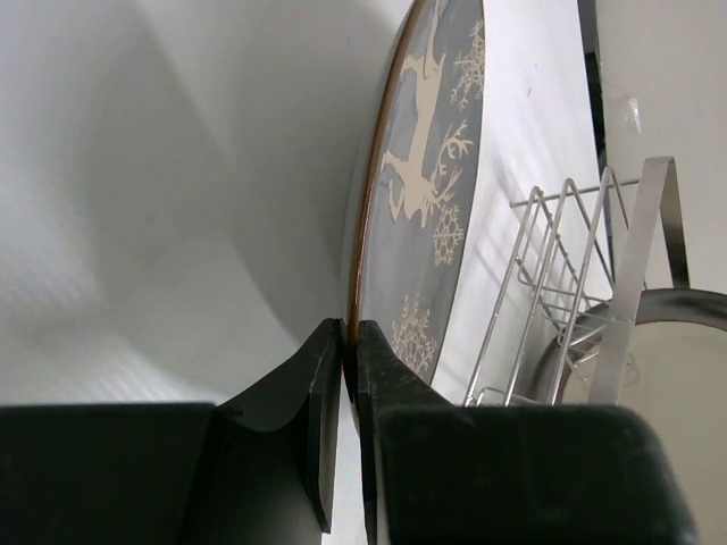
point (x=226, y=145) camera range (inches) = 7
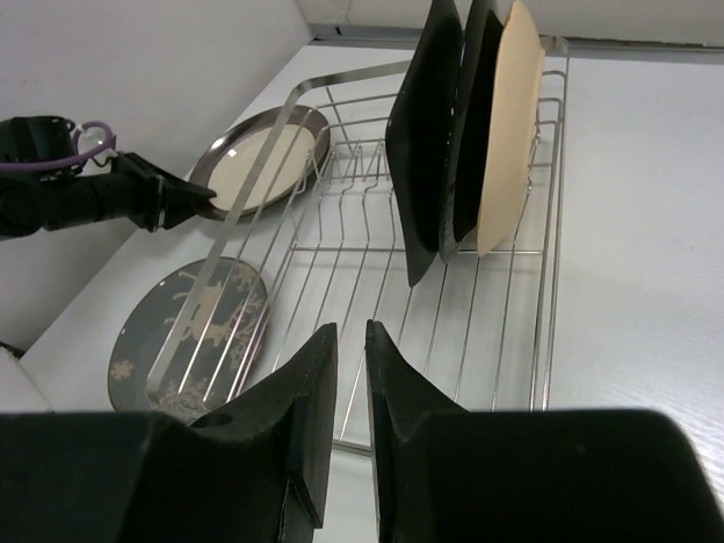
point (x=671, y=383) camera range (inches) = 13
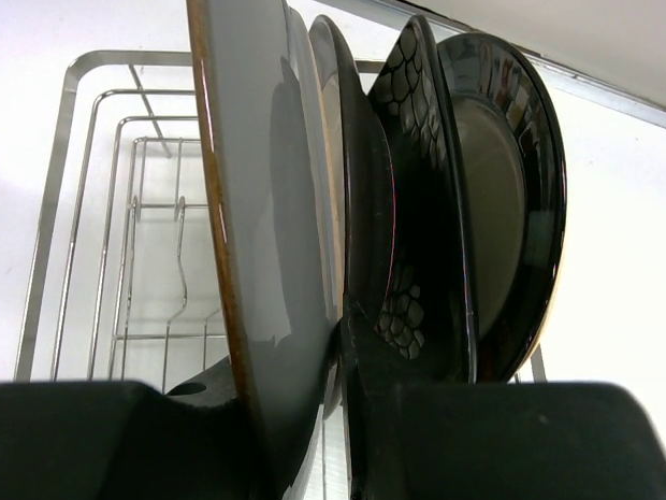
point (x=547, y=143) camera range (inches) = 7
